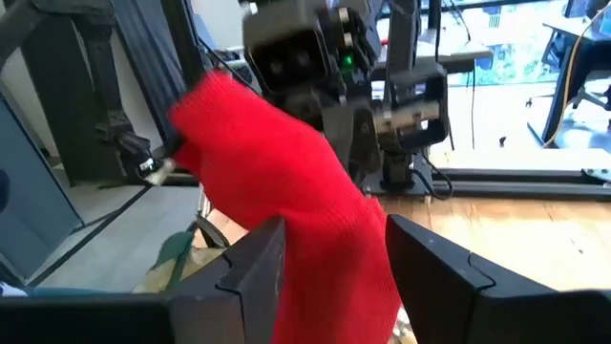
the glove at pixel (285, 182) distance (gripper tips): 0.025 meters
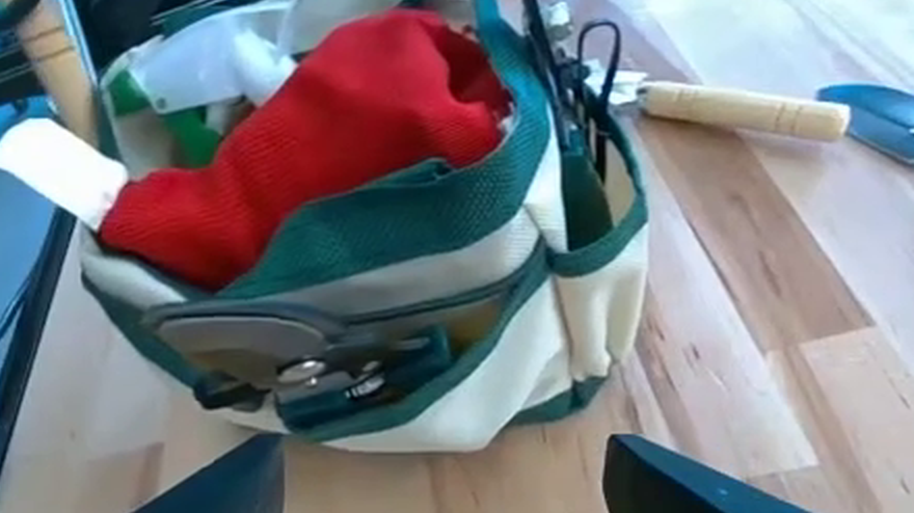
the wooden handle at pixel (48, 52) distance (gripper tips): 0.206 meters
